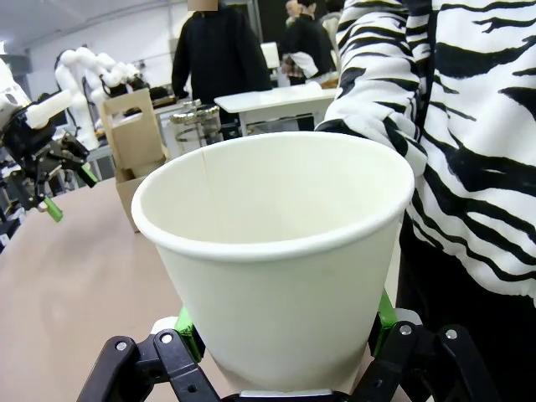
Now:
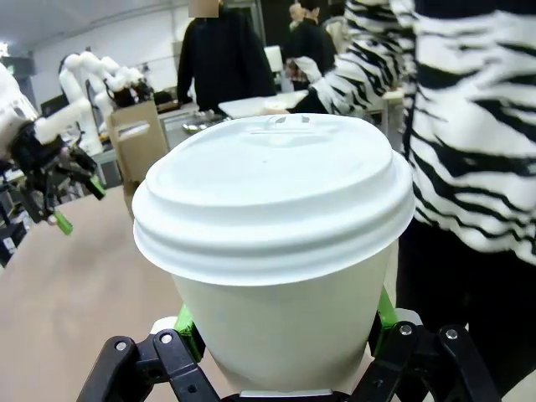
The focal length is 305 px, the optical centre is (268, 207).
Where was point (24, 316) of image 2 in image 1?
[14, 304]
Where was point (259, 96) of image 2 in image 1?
[254, 91]
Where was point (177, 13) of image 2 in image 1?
[174, 11]
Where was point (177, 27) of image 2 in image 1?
[174, 24]
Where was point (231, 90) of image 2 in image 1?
[227, 84]
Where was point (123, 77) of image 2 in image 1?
[119, 72]
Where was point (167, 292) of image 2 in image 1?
[157, 278]
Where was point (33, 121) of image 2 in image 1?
[25, 107]
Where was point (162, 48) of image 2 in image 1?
[159, 45]
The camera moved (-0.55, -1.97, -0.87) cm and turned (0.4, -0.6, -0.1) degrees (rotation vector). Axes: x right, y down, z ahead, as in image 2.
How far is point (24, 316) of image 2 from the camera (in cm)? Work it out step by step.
In image 1: (14, 304)
Lens distortion: too large to triangulate
Depth by eye ≈ 35.5 cm
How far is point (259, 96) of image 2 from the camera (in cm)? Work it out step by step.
In image 1: (254, 91)
Lens distortion: too large to triangulate
Depth by eye ≈ 195.9 cm
